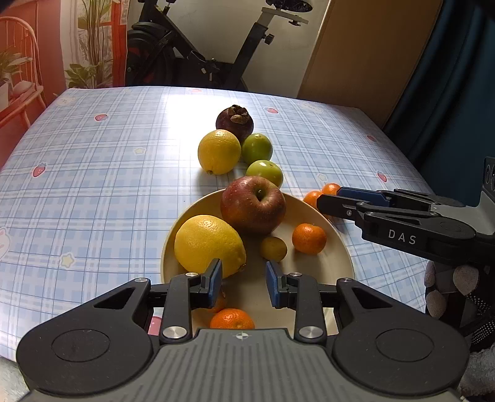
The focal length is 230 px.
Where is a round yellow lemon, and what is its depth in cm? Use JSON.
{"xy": [205, 237], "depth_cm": 18.5}
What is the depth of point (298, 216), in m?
0.275
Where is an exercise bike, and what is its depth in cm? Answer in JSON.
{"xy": [153, 38], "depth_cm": 85.6}
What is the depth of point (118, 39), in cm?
74.5
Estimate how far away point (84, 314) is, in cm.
5.8
